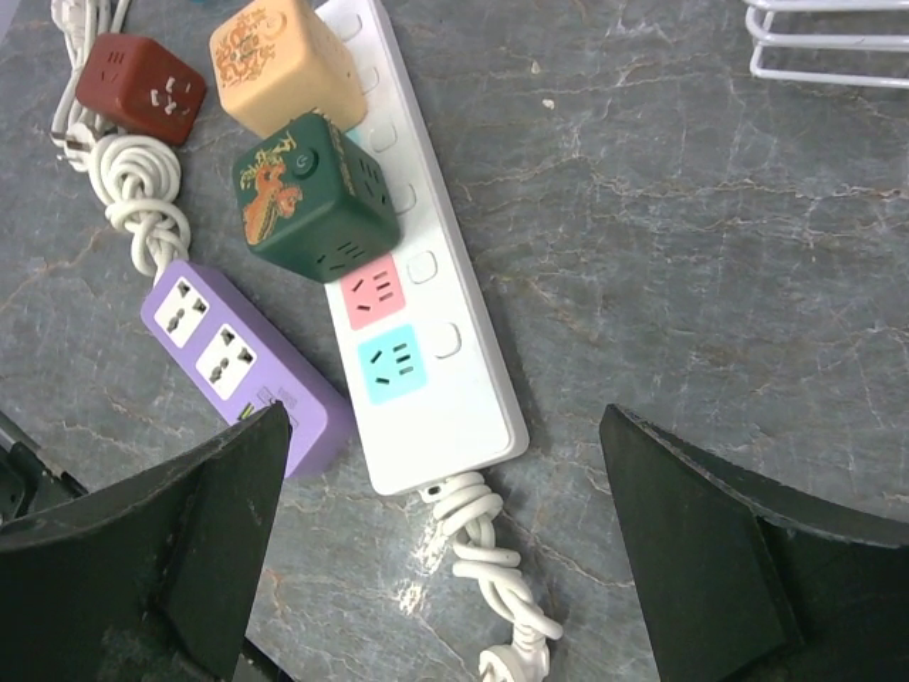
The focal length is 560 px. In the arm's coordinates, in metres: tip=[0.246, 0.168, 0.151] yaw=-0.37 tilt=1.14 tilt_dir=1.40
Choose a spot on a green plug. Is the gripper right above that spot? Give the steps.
Green plug: at (314, 199)
Going straight down, the gripper lands at: (558, 443)
Offset right in the image ≈ -0.081 m
Offset up in the image ≈ 0.104 m
Image right, in the arm's axes = (cos(yaw), sin(yaw)) = (cos(-0.37), sin(-0.37)) = (0.932, -0.362)
Image up, in the arm's axes = (-sin(yaw), cos(yaw)) = (0.362, 0.932)
Move = offset right * image right + offset up * image up = -0.081 * (0.932, -0.362) + 0.104 * (0.362, 0.932) = (-0.038, 0.126) m
New position = tip + move = (0.246, 0.168) + (-0.038, 0.126) = (0.208, 0.294) m
Distance to move = sqrt((-0.038)^2 + 0.126^2) = 0.132 m
Lined up (within 0.02 m)? 0.132 >= 0.02, so no
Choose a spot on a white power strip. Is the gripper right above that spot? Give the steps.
White power strip: at (436, 411)
Going straight down, the gripper lands at: (558, 443)
Offset right in the image ≈ -0.051 m
Offset up in the image ≈ 0.015 m
Image right, in the arm's axes = (cos(yaw), sin(yaw)) = (cos(-0.37), sin(-0.37)) = (0.932, -0.362)
Image up, in the arm's axes = (-sin(yaw), cos(yaw)) = (0.362, 0.932)
Move = offset right * image right + offset up * image up = -0.051 * (0.932, -0.362) + 0.015 * (0.362, 0.932) = (-0.042, 0.032) m
New position = tip + move = (0.246, 0.168) + (-0.042, 0.032) = (0.204, 0.200) m
Distance to move = sqrt((-0.042)^2 + 0.032^2) = 0.053 m
Lined up (within 0.02 m)? 0.053 >= 0.02, so no
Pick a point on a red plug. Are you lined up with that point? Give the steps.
Red plug: at (134, 81)
Going straight down, the gripper lands at: (558, 443)
Offset right in the image ≈ -0.265 m
Offset up in the image ≈ 0.249 m
Image right, in the arm's axes = (cos(yaw), sin(yaw)) = (cos(-0.37), sin(-0.37)) = (0.932, -0.362)
Image up, in the arm's axes = (-sin(yaw), cos(yaw)) = (0.362, 0.932)
Move = offset right * image right + offset up * image up = -0.265 * (0.932, -0.362) + 0.249 * (0.362, 0.932) = (-0.157, 0.328) m
New position = tip + move = (0.246, 0.168) + (-0.157, 0.328) = (0.089, 0.496) m
Distance to move = sqrt((-0.157)^2 + 0.328^2) = 0.364 m
Lined up (within 0.02 m)? 0.364 >= 0.02, so no
